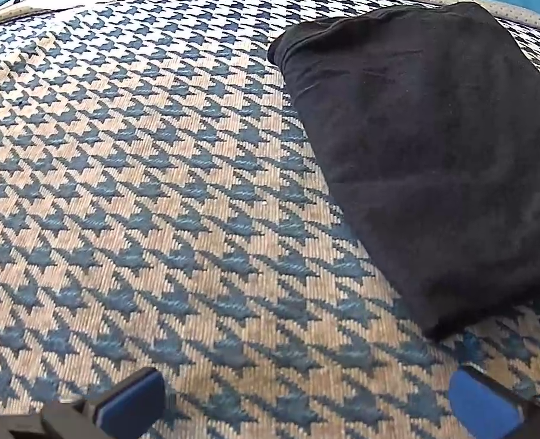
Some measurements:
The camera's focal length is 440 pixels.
Would the spot at [475, 205] be more than 15 cm from the camera in this shot? True or false? -> true
Estimate the distance from the camera to the spot at [451, 56]. Use cm. -> around 24.7 cm
Report the point-to-point distance between the black garment at [462, 157] and the blue-and-beige houndstooth mat at [62, 228]. Use cm. -> around 20.6 cm
